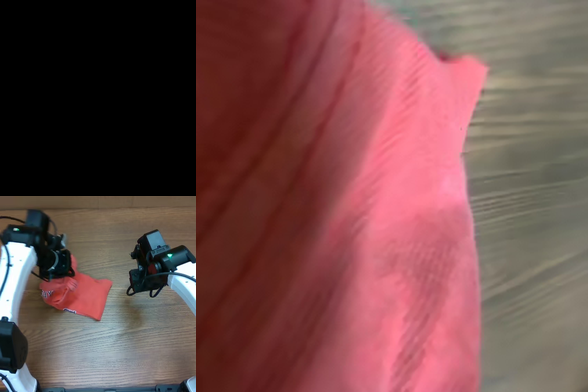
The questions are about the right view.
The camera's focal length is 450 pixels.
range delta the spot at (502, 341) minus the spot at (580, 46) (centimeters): 8.2
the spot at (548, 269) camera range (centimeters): 39.6
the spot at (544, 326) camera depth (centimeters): 42.4
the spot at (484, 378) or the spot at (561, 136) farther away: spot at (484, 378)
